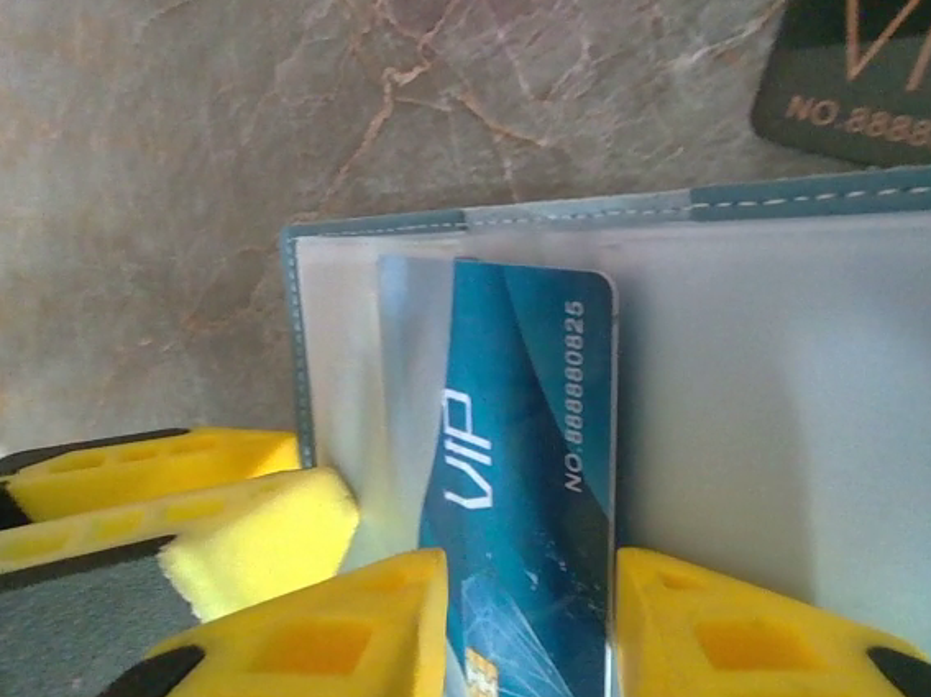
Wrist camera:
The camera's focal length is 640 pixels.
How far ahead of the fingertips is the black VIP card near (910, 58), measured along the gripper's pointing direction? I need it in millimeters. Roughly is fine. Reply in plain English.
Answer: 7 millimeters along the approach axis.
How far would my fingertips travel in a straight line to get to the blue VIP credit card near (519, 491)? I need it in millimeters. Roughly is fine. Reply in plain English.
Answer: About 13 millimeters straight-line.
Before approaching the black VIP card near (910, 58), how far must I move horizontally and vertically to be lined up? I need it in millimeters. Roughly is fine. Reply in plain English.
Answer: Move 41 millimeters to the right and 70 millimeters up.
